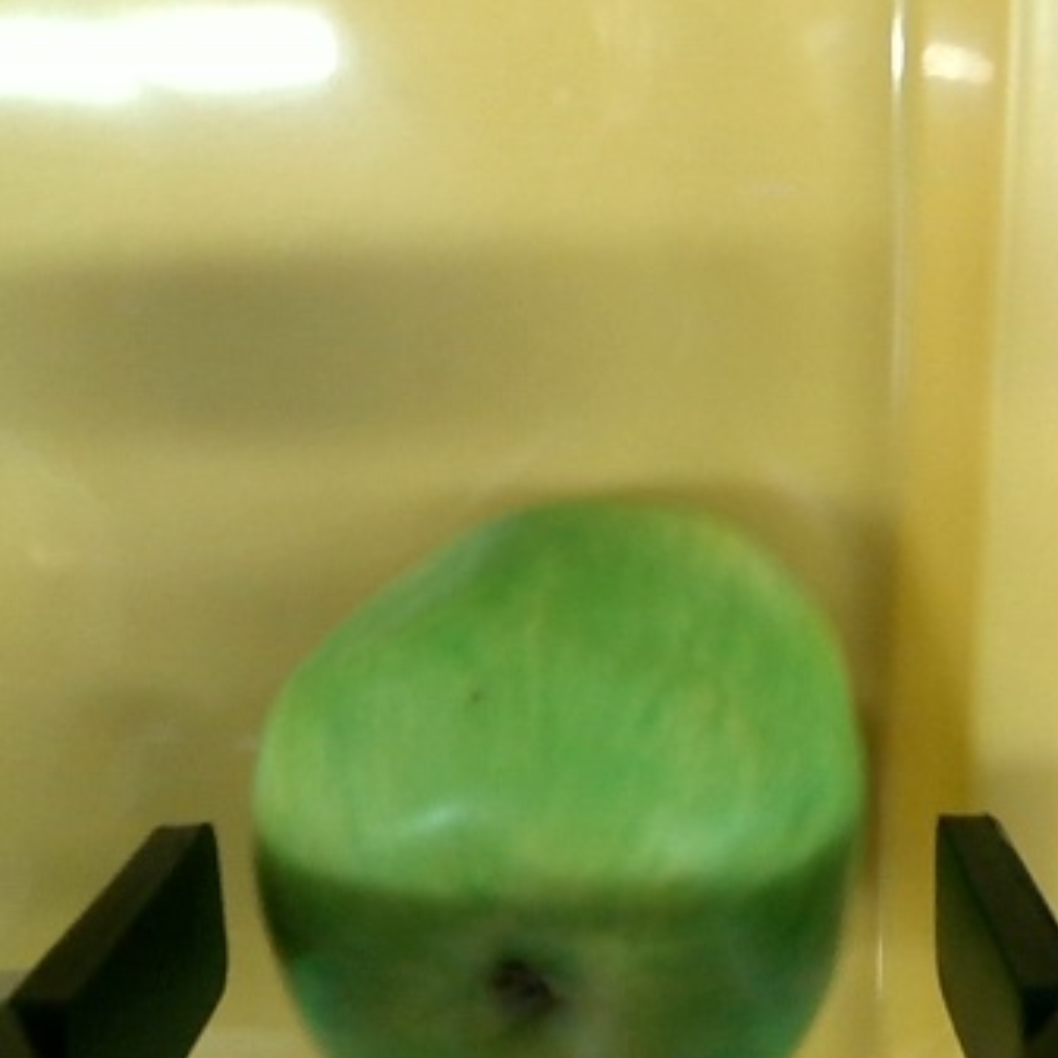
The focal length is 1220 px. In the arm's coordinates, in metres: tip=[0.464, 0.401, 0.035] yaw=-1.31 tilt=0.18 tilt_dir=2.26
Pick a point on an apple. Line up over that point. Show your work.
Apple: at (560, 852)
Going straight down, the gripper lands at: (580, 842)
Gap right in the picture ≈ 0.005 m
Gap up in the picture ≈ 0.017 m
Picture right, in the arm's axes = (cos(yaw), sin(yaw)) = (cos(-1.31), sin(-1.31)) = (0.258, -0.966)
Picture up, in the arm's axes = (-sin(yaw), cos(yaw)) = (0.966, 0.258)
Move = gap right * picture right + gap up * picture up = 0.005 * (0.258, -0.966) + 0.017 * (0.966, 0.258) = (0.018, 0.000) m
Goal = tip + move = (0.464, 0.401) + (0.018, 0.000) = (0.482, 0.401) m
Distance to move = sqrt(0.018^2 + 0.000^2) = 0.018 m
Already lined up (within 0.02 m)? 0.018 < 0.02, so yes
